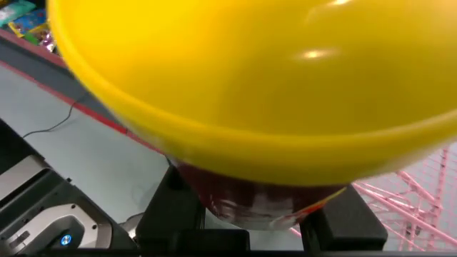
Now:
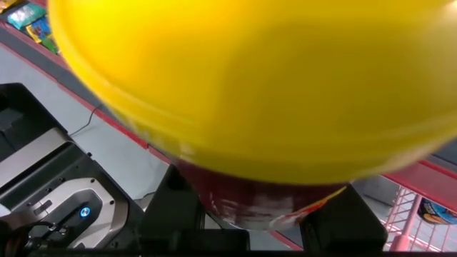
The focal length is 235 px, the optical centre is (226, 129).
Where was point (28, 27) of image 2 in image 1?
[10, 24]
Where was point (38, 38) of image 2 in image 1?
[20, 33]
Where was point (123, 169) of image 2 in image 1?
[102, 157]
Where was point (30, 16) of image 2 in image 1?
[10, 15]
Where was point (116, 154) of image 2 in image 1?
[95, 144]
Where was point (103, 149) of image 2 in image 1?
[82, 141]
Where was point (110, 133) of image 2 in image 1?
[89, 126]
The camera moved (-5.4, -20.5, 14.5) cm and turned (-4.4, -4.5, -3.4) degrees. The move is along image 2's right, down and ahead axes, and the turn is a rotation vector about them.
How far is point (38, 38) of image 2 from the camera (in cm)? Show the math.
Match in image 1: (20, 33)
Lens distortion: small
With the camera's turn undone = (20, 33) rotated by (4.4, 4.5, 3.4) degrees = (50, 7)
Shift in y = 7 - 38 = -31 px
Pixels from centre = 7 - 129 = -122 px
Depth = (focal length · move down - pixels from centre · move ahead) / shift = (235 · (-20.5) - (-122) · 14.5) / (-31) = (-4817.5 - (-1769)) / (-31) = -3048.5 / (-31) = 98.3 cm
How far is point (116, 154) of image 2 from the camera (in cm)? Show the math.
Match in image 1: (95, 144)
Lens distortion: small
With the camera's turn undone = (95, 144) rotated by (4.4, 4.5, 3.4) degrees = (118, 119)
Shift in y = 119 - 154 = -35 px
Pixels from centre = 119 - 129 = -10 px
Depth = (focal length · move down - pixels from centre · move ahead) / shift = (235 · (-20.5) - (-10) · 14.5) / (-35) = (-4817.5 - (-145)) / (-35) = -4672.5 / (-35) = 133.5 cm
